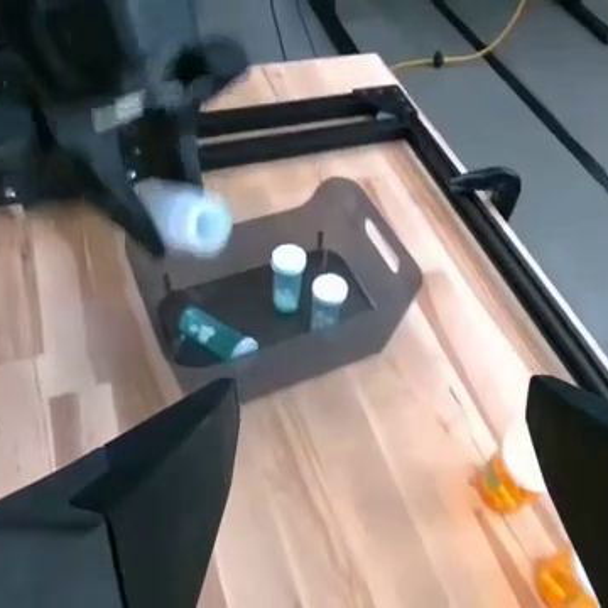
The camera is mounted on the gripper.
Prompt: How much more must the gripper move forward for its fingers to be level with the white lid at pixel [330, 284]? A rough figure will do.
Response: Roughly 294 mm.

Prompt: How much more must the gripper move forward for its fingers to be level with the bottle at pixel [287, 254]? A rough figure will do.
Response: Roughly 315 mm.

Prompt: Left/right offset of the bottle at pixel [287, 254] with respect to the end effector? A rough figure will do.
Response: Roughly 52 mm to the left.

Prompt: Does the end effector need a leftward or rightward shift to align with the white lid at pixel [330, 284]?
Response: That's left.

